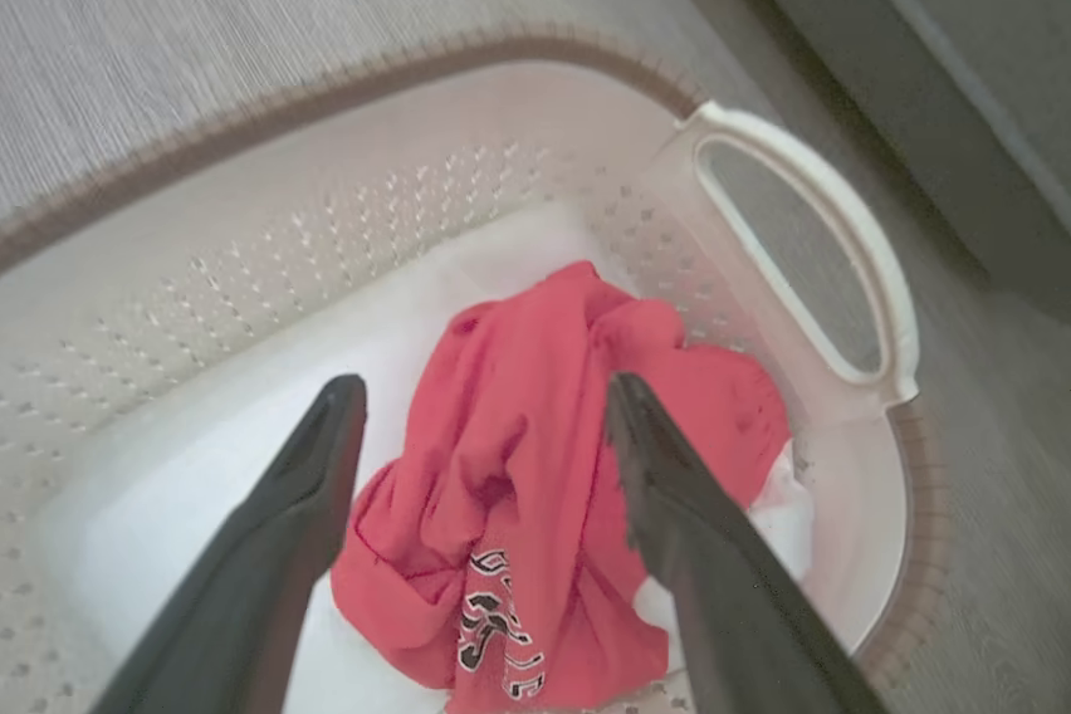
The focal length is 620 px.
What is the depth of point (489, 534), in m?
0.203
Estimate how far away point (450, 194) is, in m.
0.256
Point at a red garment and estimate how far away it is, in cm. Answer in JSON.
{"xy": [488, 573], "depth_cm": 20.6}
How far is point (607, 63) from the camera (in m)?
0.212
